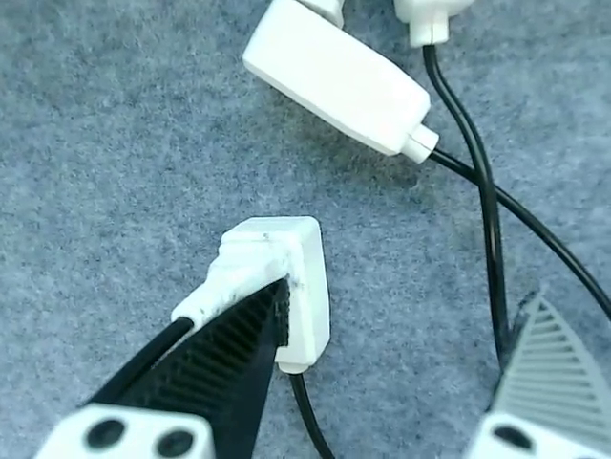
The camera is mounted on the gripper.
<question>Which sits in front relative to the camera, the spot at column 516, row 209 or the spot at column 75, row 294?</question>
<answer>The spot at column 516, row 209</answer>
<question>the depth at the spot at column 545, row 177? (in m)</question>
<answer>Around 0.132 m</answer>
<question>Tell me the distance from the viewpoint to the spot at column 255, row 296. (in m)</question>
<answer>Around 0.115 m</answer>
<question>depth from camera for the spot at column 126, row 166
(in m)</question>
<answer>Around 0.156 m</answer>
